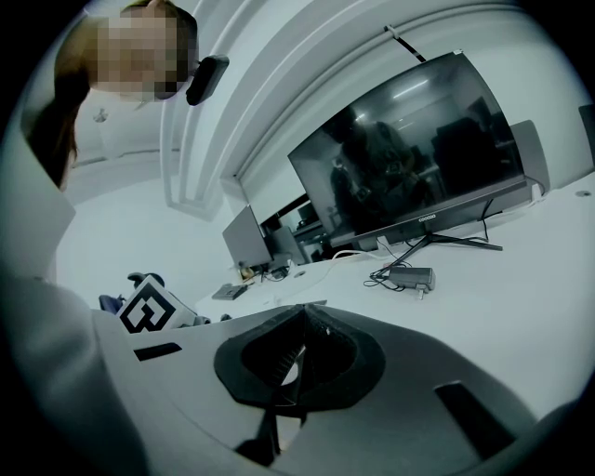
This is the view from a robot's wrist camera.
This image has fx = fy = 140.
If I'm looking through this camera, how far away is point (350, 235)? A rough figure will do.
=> 43 centimeters.
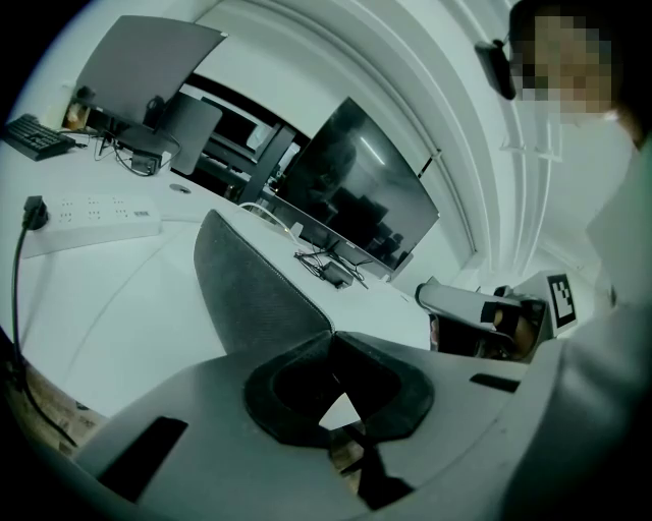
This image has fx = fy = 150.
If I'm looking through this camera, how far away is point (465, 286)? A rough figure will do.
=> 176 centimeters.
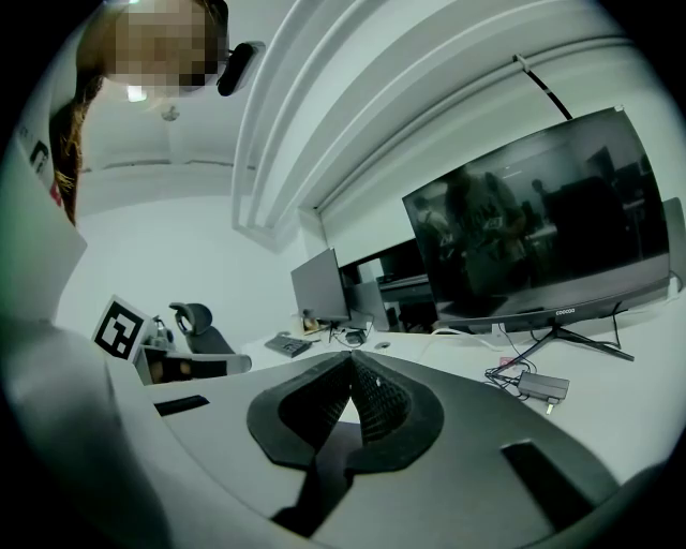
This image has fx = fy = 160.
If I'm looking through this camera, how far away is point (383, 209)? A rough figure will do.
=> 93 centimeters.
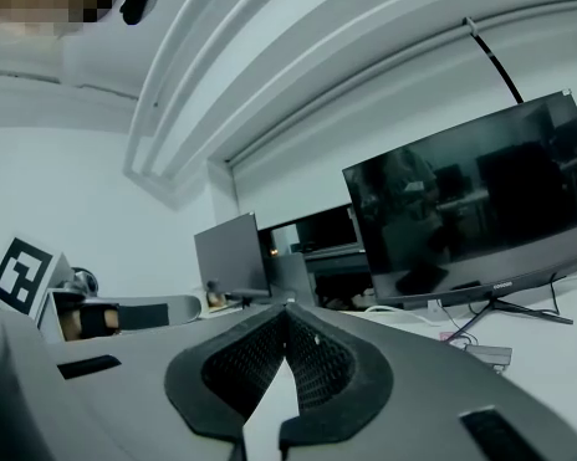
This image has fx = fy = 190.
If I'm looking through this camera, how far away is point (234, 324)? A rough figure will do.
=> 8 centimeters.
